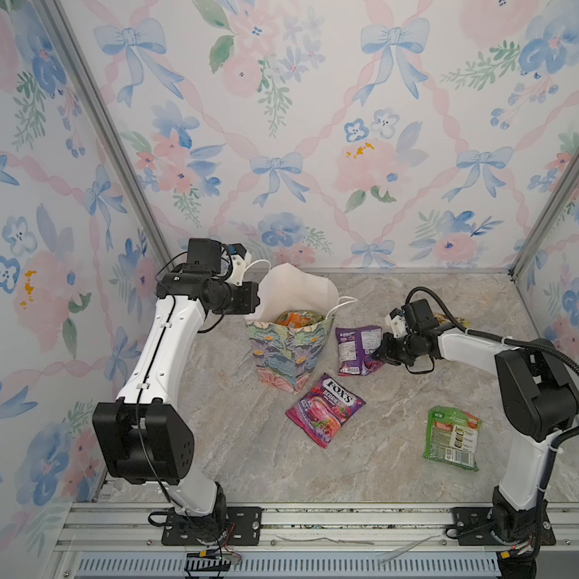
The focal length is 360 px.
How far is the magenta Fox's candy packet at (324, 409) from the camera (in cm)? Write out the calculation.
Actual size: about 11.5 cm
Edge pixels: (306, 394), (341, 424)
Apparent size = sqrt((341 - 306)^2 + (424 - 394)^2) = 46 px
Depth = focal length * actual size / apparent size = 360 * 11.5 / 46 = 90.0 cm
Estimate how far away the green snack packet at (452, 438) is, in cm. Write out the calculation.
Actual size: about 12.6 cm
Edge pixels: (425, 436), (479, 440)
Apparent size = sqrt((479 - 425)^2 + (440 - 436)^2) = 54 px
Depth = focal length * actual size / apparent size = 360 * 12.6 / 54 = 84.0 cm
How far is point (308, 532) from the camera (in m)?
0.75
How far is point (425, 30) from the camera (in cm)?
75.7
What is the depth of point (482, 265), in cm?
126.0
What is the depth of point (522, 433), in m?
0.54
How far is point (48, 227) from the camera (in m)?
0.69
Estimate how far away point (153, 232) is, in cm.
110.6
